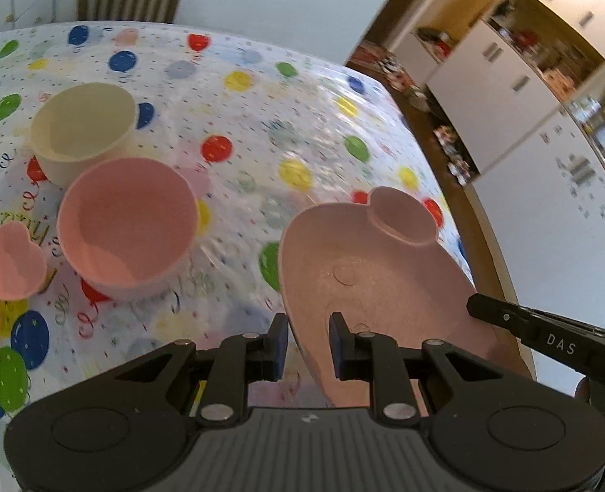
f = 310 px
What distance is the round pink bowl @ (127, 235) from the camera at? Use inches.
9.5 in
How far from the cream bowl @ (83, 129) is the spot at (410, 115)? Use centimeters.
237.3 cm
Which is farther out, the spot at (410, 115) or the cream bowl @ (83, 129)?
the spot at (410, 115)
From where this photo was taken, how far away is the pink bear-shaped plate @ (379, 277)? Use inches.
8.7 in
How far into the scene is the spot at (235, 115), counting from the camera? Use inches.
14.4 in
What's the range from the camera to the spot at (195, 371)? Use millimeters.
85 mm
